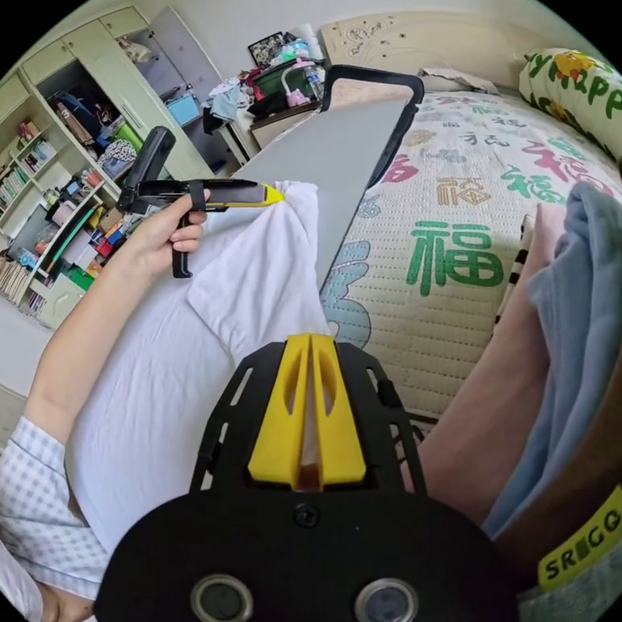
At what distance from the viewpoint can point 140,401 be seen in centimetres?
24.2

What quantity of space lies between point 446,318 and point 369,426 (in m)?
0.153

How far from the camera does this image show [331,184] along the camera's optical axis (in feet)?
1.207

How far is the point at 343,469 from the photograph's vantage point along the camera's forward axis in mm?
54

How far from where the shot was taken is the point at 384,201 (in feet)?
0.997

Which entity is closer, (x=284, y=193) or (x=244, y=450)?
(x=244, y=450)

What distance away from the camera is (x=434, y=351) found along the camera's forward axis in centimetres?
16.7

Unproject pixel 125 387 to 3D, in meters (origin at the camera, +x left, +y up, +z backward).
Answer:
(0.291, -0.109, -0.271)

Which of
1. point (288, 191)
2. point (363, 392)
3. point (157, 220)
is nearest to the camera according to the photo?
point (363, 392)

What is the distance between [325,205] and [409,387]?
0.919 feet

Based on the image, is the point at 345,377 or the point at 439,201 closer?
the point at 345,377

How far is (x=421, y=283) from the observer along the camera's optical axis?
20.8 centimetres

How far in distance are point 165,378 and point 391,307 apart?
27.9 cm

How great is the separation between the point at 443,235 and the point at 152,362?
0.414 meters

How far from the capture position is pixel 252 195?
30.5 centimetres

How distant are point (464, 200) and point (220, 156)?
3.042 m

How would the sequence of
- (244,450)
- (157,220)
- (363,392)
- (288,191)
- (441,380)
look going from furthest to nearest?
1. (288,191)
2. (157,220)
3. (441,380)
4. (363,392)
5. (244,450)

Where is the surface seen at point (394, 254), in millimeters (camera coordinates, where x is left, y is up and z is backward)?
(-92, 64, -241)

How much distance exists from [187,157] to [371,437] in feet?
9.083

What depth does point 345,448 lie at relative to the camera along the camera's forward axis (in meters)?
0.060

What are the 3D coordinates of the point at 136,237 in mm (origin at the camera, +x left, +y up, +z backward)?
(221, 101, -236)

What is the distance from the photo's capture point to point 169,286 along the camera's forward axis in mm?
374

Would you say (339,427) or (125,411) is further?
(125,411)
